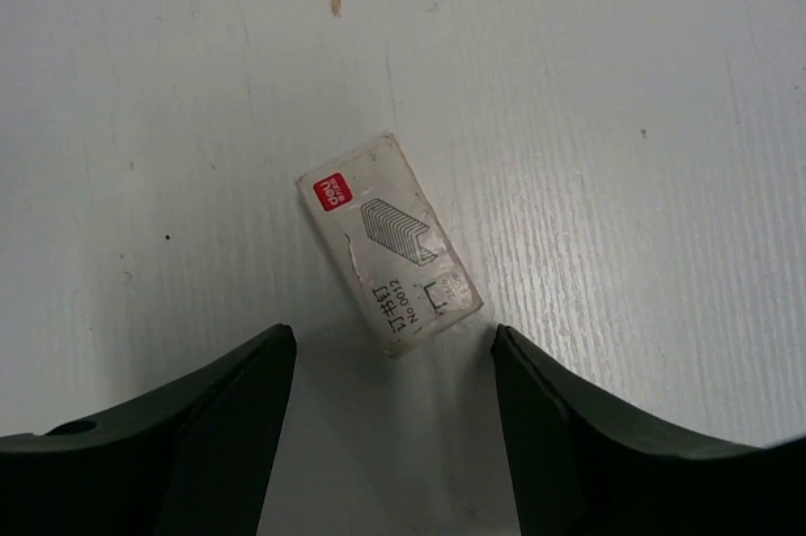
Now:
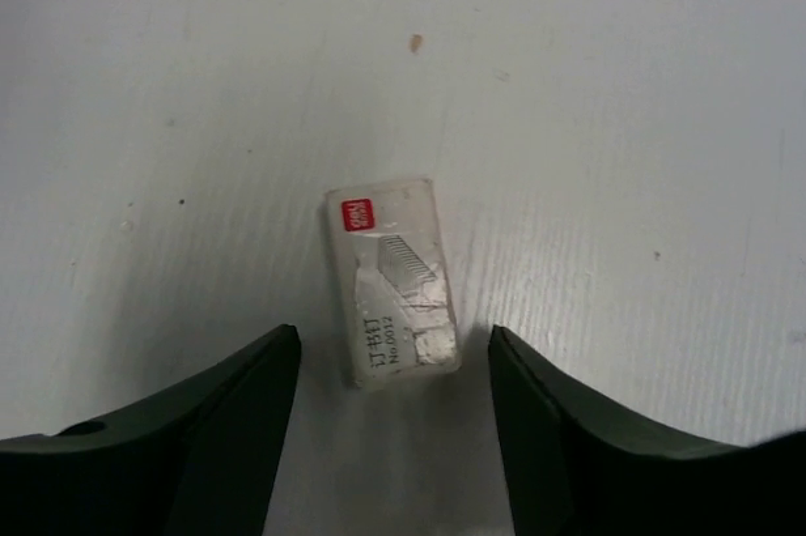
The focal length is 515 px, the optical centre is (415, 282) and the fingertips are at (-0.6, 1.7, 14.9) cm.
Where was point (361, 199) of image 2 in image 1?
[331, 175]
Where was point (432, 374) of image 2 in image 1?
[454, 322]
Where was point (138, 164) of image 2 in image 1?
[114, 215]
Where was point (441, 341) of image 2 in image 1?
[453, 286]
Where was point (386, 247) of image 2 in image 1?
[370, 214]
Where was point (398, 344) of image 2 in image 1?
[412, 303]
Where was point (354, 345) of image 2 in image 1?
[371, 319]
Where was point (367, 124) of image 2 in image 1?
[315, 102]
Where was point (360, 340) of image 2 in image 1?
[375, 311]
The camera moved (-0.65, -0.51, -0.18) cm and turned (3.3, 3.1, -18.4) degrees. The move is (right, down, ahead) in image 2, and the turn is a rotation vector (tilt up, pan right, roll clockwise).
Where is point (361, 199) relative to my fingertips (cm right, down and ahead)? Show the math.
In image 1: (331, 175)
Lens distortion: small
With the camera's turn undone = (331, 175) rotated by (-3.3, -3.1, 18.4) degrees = (337, 179)
Shift in x = 337 - 361 = -24 px
Pixels from centre = 337 - 415 = -78 px
Depth = (focal length × move right - pixels from centre × move ahead) / shift = (515 × (-0.65) - (-78) × (-0.18)) / (-24) = (-334.75 - 14.04) / (-24) = -348.79 / (-24) = 14.5 cm
Right of the camera = (x - centre x) × depth / focal length = (361 - 415) × 14.5 / 515 = -1.5 cm
Down from the camera = (y - centre y) × depth / focal length = (199 - 282) × 14.5 / 515 = -2.3 cm
Offset = (right, down, depth) - fingertips = (-1.5, -2.3, 14.5) - (-0.6, 1.7, 14.9) = (-0.9, -4.0, -0.4) cm
If I closed now, would that point be between the fingertips? no
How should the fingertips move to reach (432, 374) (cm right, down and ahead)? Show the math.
In image 1: (454, 322)
Lens distortion: small
With the camera's turn undone = (454, 322) rotated by (-3.3, -3.1, 18.4) degrees = (407, 357)
Shift in x = 407 - 432 = -25 px
Pixels from centre = 407 - 415 = -8 px
Depth = (focal length × move right - pixels from centre × move ahead) / shift = (515 × (-0.65) - (-8) × (-0.18)) / (-25) = (-334.75 - 1.44) / (-25) = -336.19 / (-25) = 13.4 cm
Right of the camera = (x - centre x) × depth / focal length = (432 - 415) × 13.4 / 515 = 0.4 cm
Down from the camera = (y - centre y) × depth / focal length = (374 - 282) × 13.4 / 515 = 2.4 cm
Offset = (right, down, depth) - fingertips = (0.4, 2.4, 13.4) - (-0.6, 1.7, 14.9) = (1.0, 0.7, -1.5) cm
If I closed now, would that point be between the fingertips? yes
